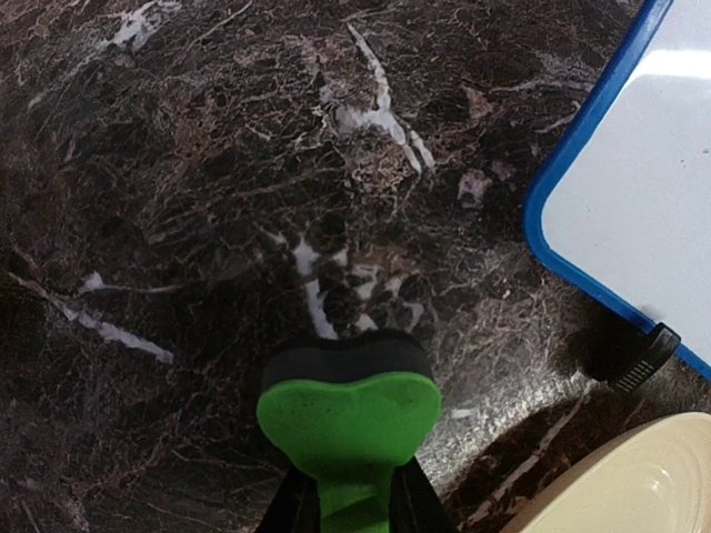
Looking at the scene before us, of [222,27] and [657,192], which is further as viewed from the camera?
[222,27]

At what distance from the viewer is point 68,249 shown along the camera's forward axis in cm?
11.8

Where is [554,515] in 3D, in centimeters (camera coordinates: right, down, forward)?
(8.6, 10.2, 11.7)

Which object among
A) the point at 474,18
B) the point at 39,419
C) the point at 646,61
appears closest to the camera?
the point at 646,61

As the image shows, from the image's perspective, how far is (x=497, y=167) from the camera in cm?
13.5

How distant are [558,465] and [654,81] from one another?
14.4 centimetres

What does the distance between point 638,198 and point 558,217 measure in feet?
0.087

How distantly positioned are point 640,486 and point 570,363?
84 millimetres

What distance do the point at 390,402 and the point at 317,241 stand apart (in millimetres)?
67

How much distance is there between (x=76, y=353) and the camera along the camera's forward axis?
0.378ft

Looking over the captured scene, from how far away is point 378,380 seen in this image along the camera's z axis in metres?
0.071

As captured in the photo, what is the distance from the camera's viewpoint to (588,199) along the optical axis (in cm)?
9.4

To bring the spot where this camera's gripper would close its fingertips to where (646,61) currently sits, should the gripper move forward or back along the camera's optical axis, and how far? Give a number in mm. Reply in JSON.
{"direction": "back", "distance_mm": 24}

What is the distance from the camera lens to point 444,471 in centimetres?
12.4

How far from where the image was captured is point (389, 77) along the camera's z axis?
0.439 ft

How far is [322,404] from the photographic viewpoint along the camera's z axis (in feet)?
0.236

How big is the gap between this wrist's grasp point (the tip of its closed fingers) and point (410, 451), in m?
0.023

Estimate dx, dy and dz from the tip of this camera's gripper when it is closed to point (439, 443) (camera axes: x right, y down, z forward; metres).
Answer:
(0.031, 0.009, 0.032)

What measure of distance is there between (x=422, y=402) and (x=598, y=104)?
0.088 m

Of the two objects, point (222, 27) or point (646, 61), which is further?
point (222, 27)

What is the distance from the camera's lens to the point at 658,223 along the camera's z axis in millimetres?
88

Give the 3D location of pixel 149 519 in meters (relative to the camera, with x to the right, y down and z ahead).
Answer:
(-0.076, 0.097, 0.112)

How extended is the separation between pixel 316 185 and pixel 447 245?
5.0cm

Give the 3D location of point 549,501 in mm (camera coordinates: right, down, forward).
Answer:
(69, 79, 100)

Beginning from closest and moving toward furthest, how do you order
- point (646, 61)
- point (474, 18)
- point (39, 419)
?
point (646, 61) < point (39, 419) < point (474, 18)

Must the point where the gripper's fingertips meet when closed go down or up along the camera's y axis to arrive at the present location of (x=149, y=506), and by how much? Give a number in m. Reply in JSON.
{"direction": "down", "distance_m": 0.037}

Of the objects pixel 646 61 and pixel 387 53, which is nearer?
pixel 646 61
